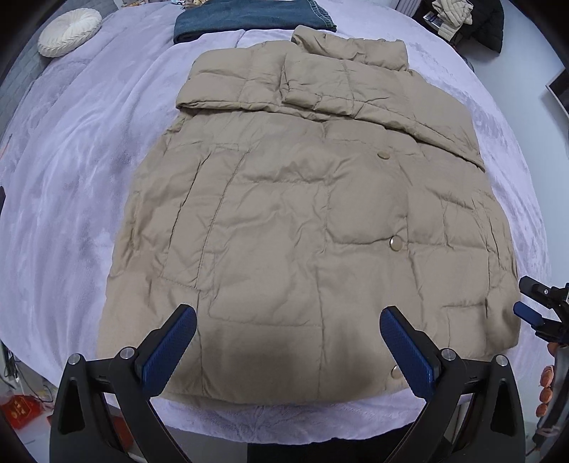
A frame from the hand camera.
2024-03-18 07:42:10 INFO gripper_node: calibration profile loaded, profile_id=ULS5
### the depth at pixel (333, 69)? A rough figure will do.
26 cm

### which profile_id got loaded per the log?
The loaded profile_id is ULS5.

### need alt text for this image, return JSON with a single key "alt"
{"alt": "Wide-angle view of a taupe padded garment laid flat on pale bedding, with black gripper fingers in the foreground"}

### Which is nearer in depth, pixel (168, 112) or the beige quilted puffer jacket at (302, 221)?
the beige quilted puffer jacket at (302, 221)

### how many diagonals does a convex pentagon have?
Five diagonals

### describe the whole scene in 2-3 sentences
A brownish-beige padded garment lies spread across wrinkled pale fabric, seen through a wide-angle lens. Two black gripper fingers with rounded loop shapes come in from the bottom corners. Part of a person's hand and a blue sleeve show at the right edge, and some dark blue fabric is at the top.

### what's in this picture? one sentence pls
A padded beige-brown garment with stitched panels and round snaps is spread out on pale fabric, with two black gripper fingers reaching in from below.

